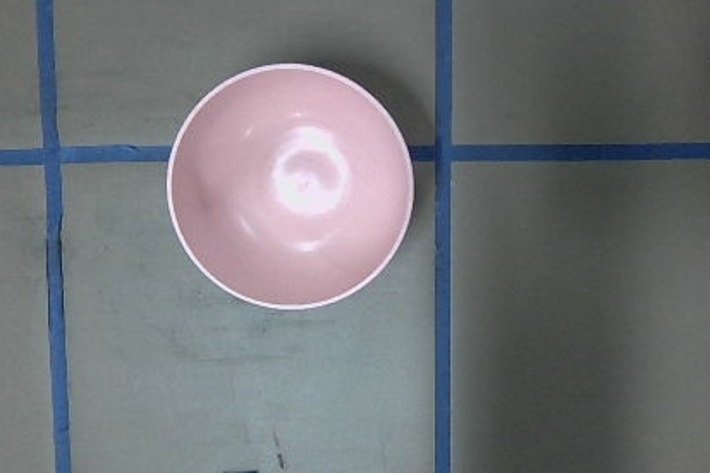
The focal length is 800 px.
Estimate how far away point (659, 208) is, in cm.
48.8
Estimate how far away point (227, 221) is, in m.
0.474
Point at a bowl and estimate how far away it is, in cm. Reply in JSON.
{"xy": [287, 164], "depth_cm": 48.0}
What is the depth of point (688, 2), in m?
0.478
